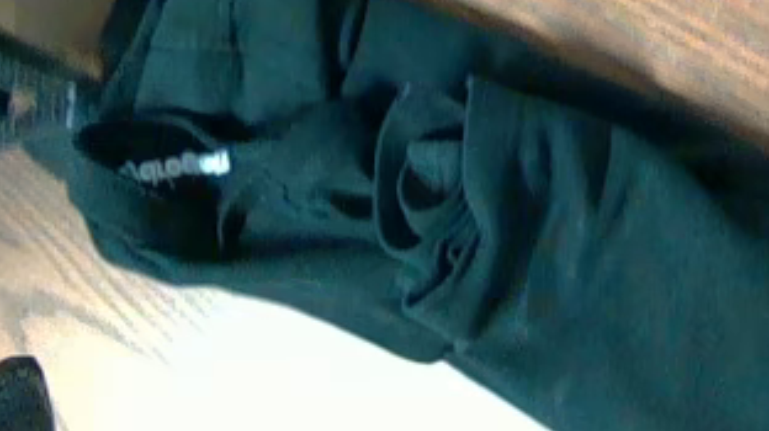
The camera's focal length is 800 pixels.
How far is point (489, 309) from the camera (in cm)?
29.0
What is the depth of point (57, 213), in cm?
43.2
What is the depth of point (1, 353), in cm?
44.8
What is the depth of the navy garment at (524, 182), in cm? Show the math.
Physical span ≈ 13.2 cm
Edges: (434, 360), (579, 74)
Span in pixels = √((579 - 434)² + (360 - 74)²) = 321 px
Depth = focal length · physical span / span in pixels = 800 · 13.2 / 321 = 32.9 cm
